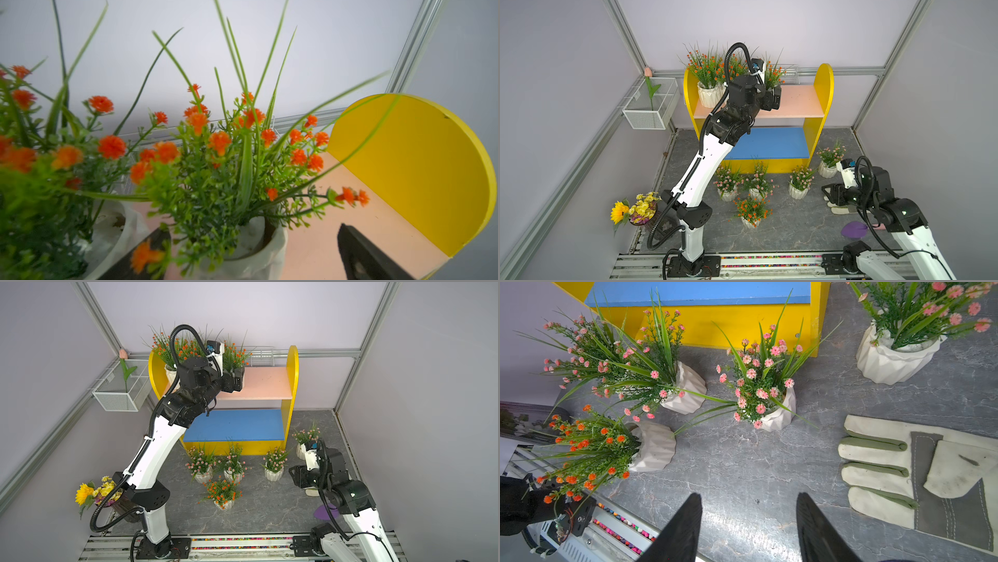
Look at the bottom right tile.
Which way should the end effector shift to line up with the work glove near x=937, y=468, left or right? Tell me briefly.

Right, that's it.

How far away from the viewer does the work glove near x=937, y=468 sit? Tell me briefly.

24.5 cm from the camera.

